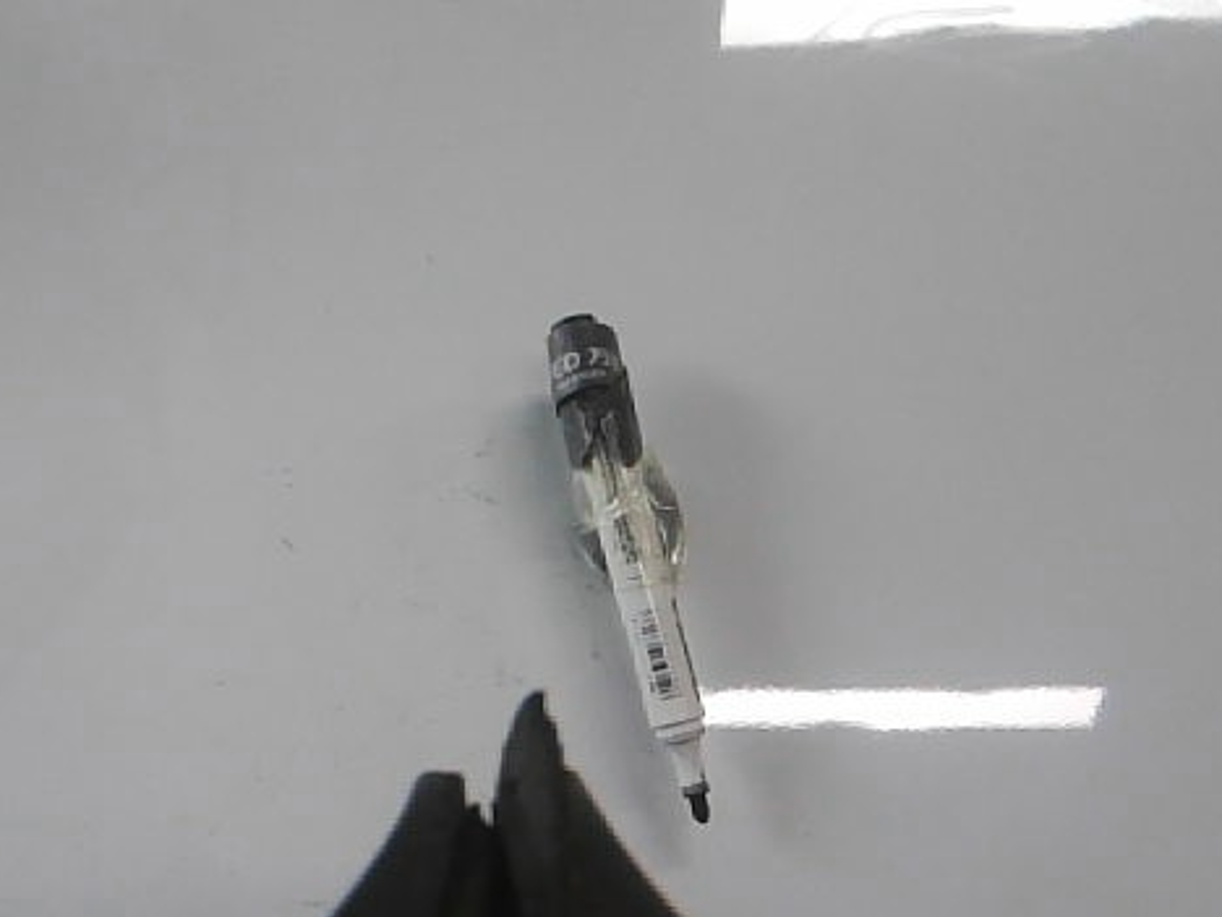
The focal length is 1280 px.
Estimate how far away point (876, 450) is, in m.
0.358
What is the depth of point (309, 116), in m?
0.383
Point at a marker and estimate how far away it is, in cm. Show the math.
Pixel: (625, 497)
Opposite edges: (573, 316), (707, 786)
Span in pixels = √((707 - 573)² + (786 - 316)²) = 489 px
Actual span ≈ 12.8 cm
Depth = focal length · actual span / span in pixels = 1280 · 12.8 / 489 = 33.5 cm
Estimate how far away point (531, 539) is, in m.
0.361
